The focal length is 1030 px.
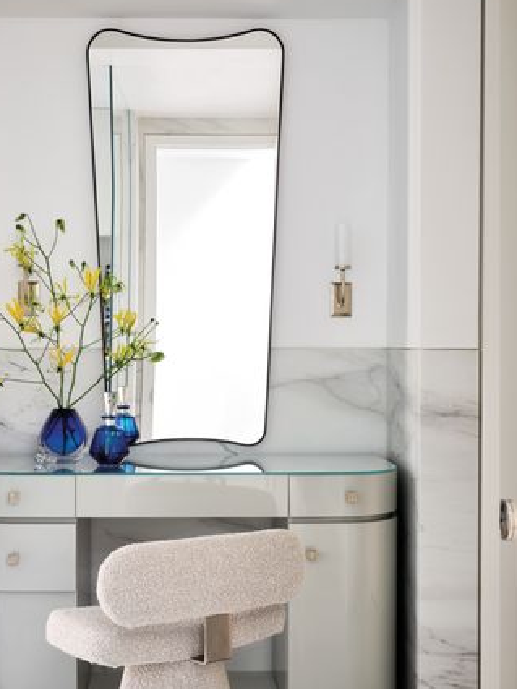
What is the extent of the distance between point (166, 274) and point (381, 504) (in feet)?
3.42

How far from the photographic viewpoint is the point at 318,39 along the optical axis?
139 inches

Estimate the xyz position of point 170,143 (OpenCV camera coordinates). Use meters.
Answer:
(-0.29, -0.67, 3.45)

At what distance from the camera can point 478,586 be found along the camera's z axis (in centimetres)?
311

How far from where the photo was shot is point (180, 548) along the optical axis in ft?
8.05

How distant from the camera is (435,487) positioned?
3.11 metres

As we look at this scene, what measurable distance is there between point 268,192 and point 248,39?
0.52 m

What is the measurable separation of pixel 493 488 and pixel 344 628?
613mm

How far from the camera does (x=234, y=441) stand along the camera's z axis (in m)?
3.49

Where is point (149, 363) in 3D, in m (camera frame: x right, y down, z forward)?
(-0.37, 0.07, 3.47)

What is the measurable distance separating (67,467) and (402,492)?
1.06m

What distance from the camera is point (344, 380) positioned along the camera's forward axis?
11.6 feet

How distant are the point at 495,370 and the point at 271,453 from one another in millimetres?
834

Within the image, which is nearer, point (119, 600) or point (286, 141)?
point (119, 600)

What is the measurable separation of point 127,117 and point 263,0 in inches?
22.9

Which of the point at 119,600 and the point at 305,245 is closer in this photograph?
the point at 119,600

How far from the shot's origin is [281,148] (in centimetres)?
354

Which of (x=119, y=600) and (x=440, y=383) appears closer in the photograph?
(x=119, y=600)

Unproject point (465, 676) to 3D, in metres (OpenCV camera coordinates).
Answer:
(0.62, 0.99, 3.11)

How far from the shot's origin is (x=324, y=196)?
354cm

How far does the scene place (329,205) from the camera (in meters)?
3.54
